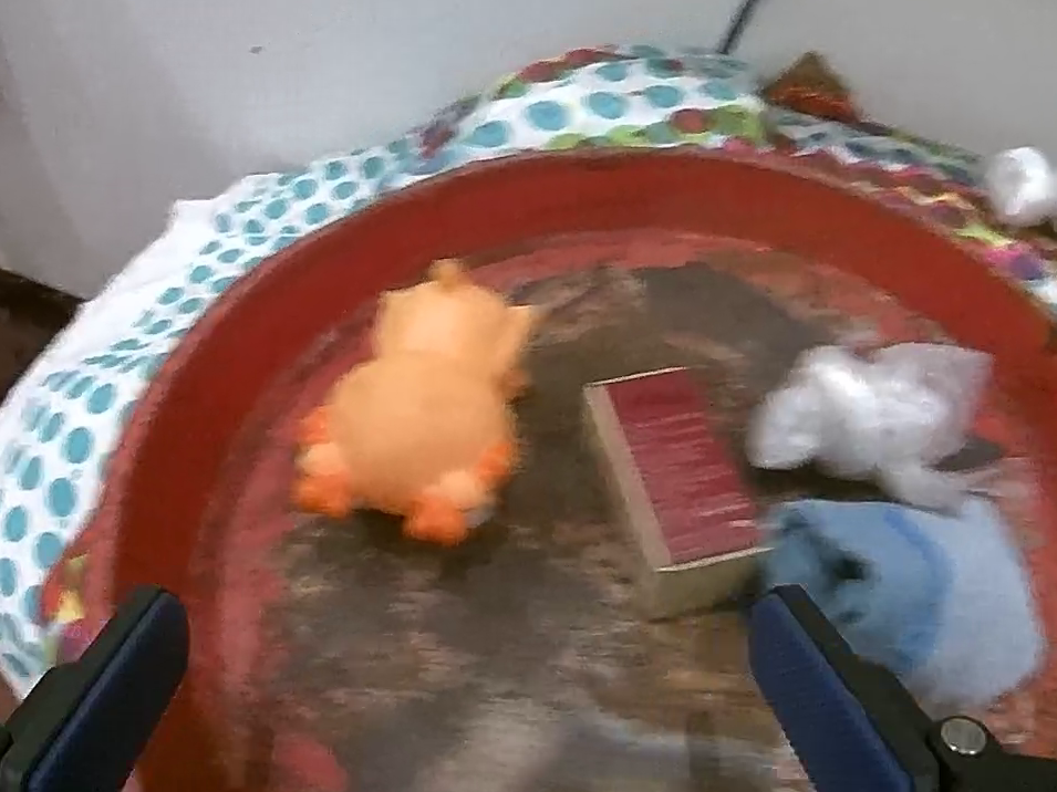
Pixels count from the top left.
### Could you work out the distance between the orange toy duck @ <423, 420> and the dark-red box @ <683, 470>?
[1] 1.7 inches
[2] 2.6 inches
[2] 2.6 inches

### Can you estimate how wide the orange toy duck @ <423, 420> actually is?
[1] 4.3 inches
[2] 2.0 inches
[2] 2.0 inches

### What distance is the dark-red box @ <683, 470> from the camera at?
[1] 6.5 inches
[2] 13.6 inches
[3] 3.1 inches
[1] 6.5 inches

### How far does the orange toy duck @ <423, 420> lie from the point of view of this shot?
[1] 14.3 inches
[2] 6.8 inches
[2] 6.8 inches

